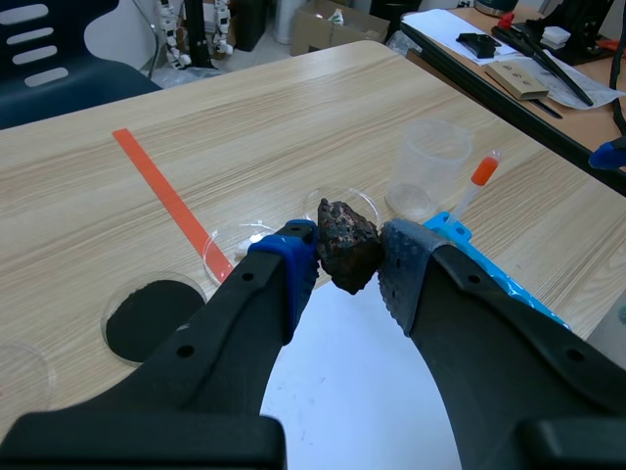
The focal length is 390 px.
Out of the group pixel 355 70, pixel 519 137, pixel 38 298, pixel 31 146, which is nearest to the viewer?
pixel 38 298

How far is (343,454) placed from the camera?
0.935 feet

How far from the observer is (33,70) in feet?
3.153

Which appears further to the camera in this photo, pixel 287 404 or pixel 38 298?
pixel 38 298

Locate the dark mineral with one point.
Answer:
(342, 233)

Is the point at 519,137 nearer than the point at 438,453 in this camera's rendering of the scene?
No

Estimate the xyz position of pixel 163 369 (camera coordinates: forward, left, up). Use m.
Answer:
(0.072, 0.029, -0.024)

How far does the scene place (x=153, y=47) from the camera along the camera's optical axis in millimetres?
1789

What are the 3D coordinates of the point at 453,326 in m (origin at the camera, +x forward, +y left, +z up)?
(0.101, -0.036, -0.022)

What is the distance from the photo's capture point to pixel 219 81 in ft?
1.902

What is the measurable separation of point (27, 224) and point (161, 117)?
0.708ft

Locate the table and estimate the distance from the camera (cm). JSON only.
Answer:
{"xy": [245, 117], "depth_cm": 53.2}

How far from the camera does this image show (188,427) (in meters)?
0.050

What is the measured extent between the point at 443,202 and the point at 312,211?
0.170 meters

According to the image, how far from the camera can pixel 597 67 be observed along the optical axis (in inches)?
34.07

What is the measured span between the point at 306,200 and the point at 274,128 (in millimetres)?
140

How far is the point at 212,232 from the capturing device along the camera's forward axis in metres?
0.401

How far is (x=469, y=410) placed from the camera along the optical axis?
0.096 meters

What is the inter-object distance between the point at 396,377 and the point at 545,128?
0.570 m
